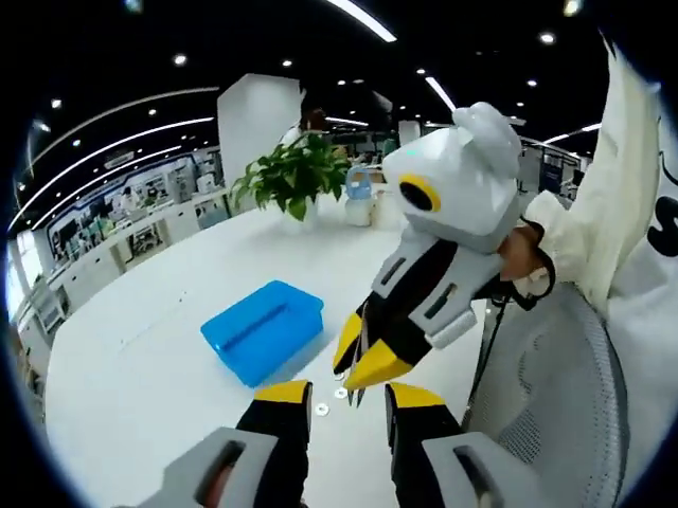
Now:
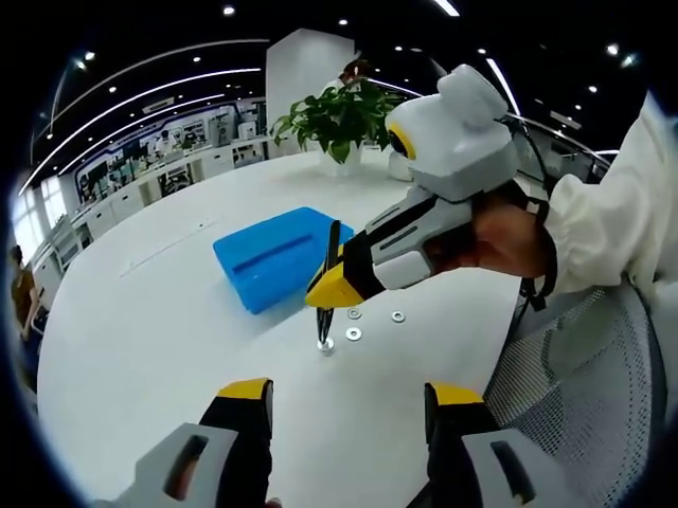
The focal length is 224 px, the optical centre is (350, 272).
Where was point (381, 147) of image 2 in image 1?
[336, 197]
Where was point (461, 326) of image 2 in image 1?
[431, 365]
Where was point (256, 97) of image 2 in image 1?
[211, 147]
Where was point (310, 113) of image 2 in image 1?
[265, 174]
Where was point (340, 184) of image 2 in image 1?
[302, 241]
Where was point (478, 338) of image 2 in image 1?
[447, 372]
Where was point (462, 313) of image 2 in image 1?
[430, 353]
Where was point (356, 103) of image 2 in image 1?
[306, 159]
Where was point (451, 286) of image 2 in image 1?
hidden
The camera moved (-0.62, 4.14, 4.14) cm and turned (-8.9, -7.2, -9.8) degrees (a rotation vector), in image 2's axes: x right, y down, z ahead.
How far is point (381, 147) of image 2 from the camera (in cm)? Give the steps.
Same point in image 1: (336, 197)
Lens distortion: too large to triangulate
Depth ≈ 61.7 cm
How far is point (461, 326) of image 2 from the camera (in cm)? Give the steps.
Same point in image 1: (431, 365)
Lens distortion: too large to triangulate
Depth ≈ 23.8 cm
